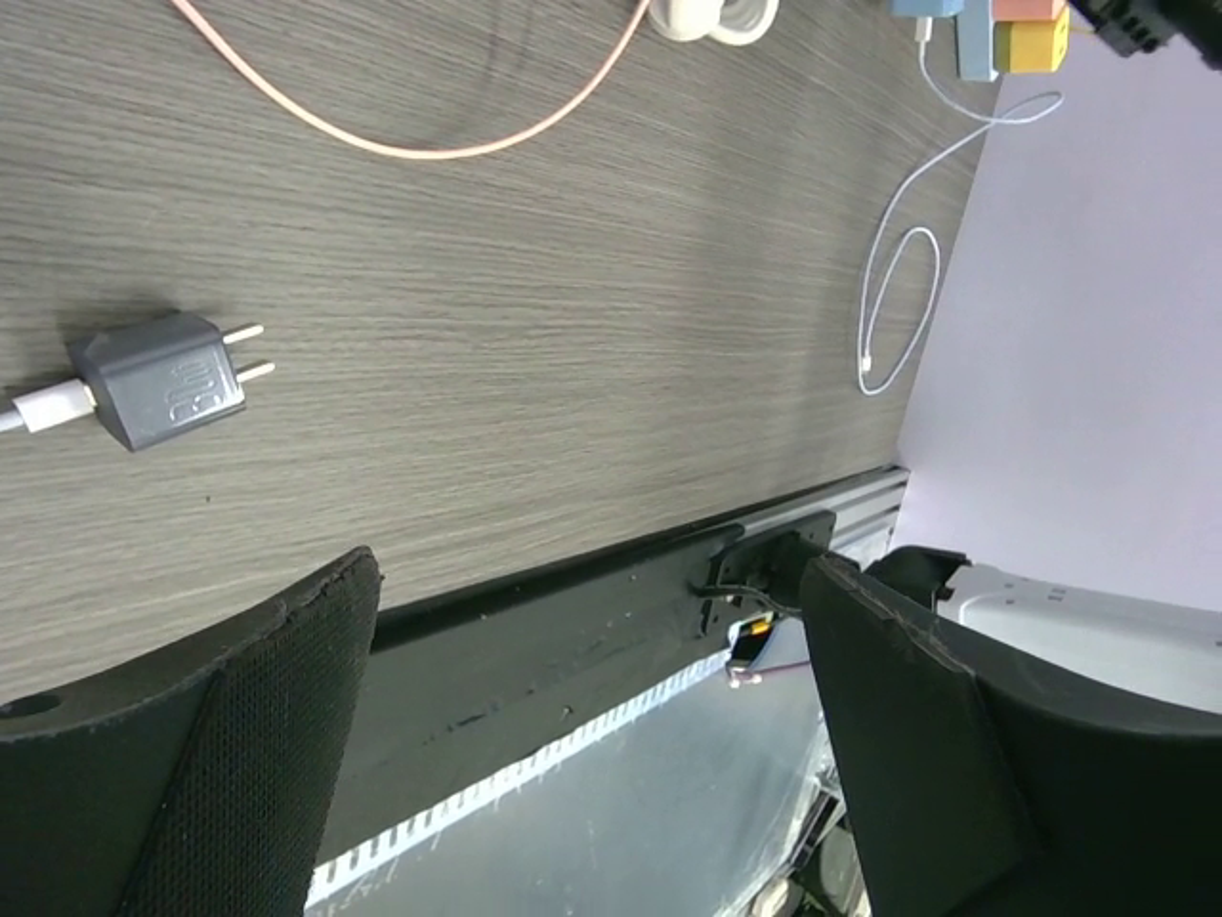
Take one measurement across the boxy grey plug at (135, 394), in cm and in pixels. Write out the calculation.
Actual span ~ 3.3 cm
Opposite edges: (119, 329), (149, 446)
Span in pixels = sqrt((149 - 119)**2 + (446 - 329)**2) = 121 px
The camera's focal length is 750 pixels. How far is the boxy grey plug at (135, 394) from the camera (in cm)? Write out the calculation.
Distance from the camera = focal length * actual span / span in pixels = 750 * 3.3 / 121 = 20.5 cm
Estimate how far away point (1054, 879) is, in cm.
6.9
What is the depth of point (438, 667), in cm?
36.2
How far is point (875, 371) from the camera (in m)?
0.68
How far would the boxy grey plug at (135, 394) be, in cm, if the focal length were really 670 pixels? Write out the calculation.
Distance from the camera = focal length * actual span / span in pixels = 670 * 3.3 / 121 = 18.3 cm
